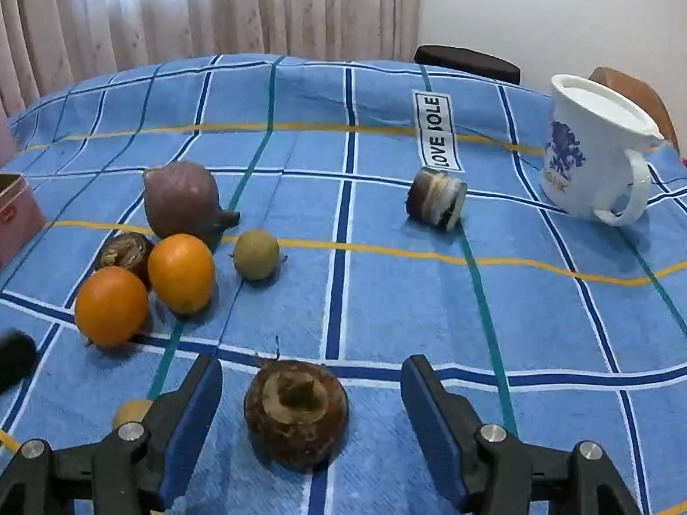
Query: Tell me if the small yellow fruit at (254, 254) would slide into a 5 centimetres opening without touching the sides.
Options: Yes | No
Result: Yes
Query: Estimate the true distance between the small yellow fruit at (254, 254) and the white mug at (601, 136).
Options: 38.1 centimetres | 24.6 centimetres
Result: 24.6 centimetres
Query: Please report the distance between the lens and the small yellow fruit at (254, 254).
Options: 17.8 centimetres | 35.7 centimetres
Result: 17.8 centimetres
